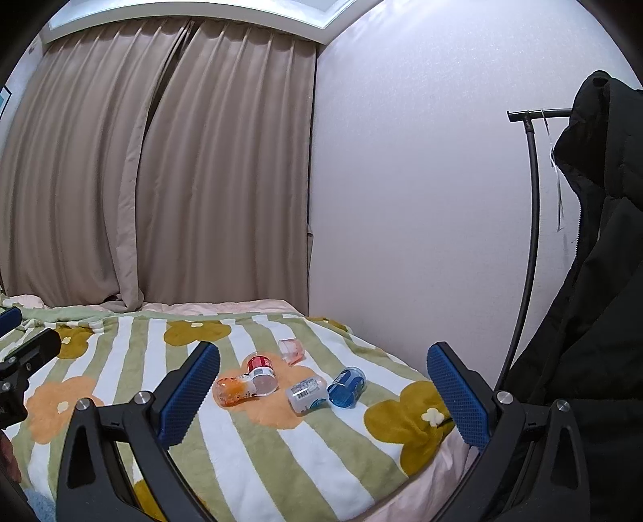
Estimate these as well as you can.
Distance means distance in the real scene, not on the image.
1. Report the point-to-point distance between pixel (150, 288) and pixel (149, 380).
74.8 cm.
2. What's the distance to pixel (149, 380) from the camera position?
46.5 cm.
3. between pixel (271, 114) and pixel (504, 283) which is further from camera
Pixel (271, 114).
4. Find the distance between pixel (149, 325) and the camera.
70.8 cm.
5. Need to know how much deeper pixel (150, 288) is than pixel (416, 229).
25.7 cm.
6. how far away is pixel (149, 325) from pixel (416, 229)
99.1 cm.
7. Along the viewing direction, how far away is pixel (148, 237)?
101.2 cm.
